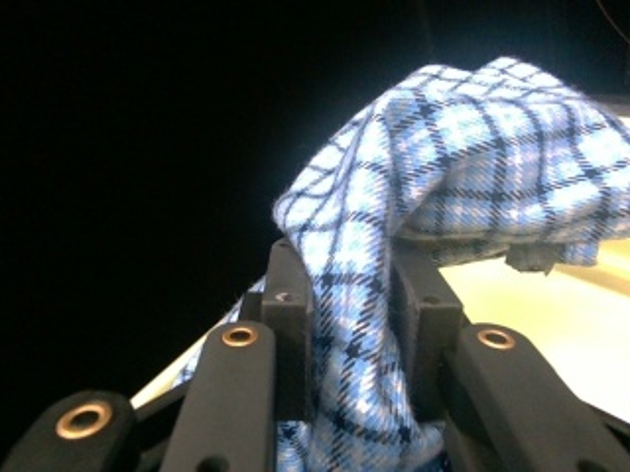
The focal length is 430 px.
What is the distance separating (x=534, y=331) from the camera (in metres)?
0.249

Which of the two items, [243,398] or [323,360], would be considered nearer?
[243,398]

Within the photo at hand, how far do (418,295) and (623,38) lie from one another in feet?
4.709

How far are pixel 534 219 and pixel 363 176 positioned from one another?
0.040 meters

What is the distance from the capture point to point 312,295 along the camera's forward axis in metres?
0.080

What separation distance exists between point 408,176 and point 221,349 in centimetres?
4.9

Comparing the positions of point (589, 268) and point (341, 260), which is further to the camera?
point (589, 268)

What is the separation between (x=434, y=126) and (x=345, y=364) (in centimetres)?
5.0

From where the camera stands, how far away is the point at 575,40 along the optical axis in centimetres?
119.2

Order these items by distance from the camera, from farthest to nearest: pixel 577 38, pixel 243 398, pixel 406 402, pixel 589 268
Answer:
pixel 577 38 → pixel 589 268 → pixel 406 402 → pixel 243 398

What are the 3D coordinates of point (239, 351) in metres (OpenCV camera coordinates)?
(-0.012, 0.018, 0.066)

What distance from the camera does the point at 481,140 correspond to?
0.286ft

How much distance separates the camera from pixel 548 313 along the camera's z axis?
25.5 centimetres

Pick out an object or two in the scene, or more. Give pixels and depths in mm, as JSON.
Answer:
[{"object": "cloth", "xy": [477, 160], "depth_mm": 89}]

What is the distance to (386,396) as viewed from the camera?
0.250 feet

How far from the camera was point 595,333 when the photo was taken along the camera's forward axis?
0.779 feet

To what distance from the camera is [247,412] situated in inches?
2.14

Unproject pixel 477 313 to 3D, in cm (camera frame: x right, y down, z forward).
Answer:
(10.2, 4.9, 27.2)
